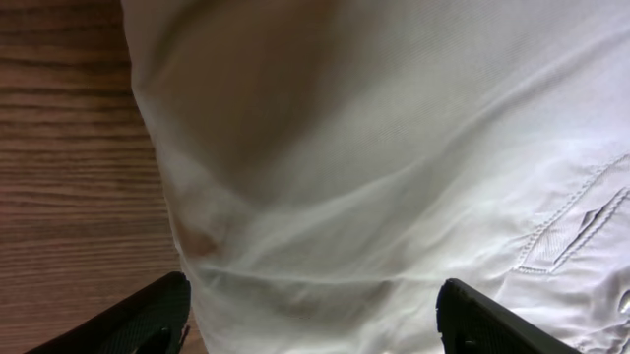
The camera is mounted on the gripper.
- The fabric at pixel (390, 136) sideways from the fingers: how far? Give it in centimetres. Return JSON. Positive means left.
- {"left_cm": -2.6}
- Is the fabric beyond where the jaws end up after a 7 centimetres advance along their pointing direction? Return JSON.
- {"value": false}
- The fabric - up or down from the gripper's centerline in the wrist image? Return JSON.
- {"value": "up"}
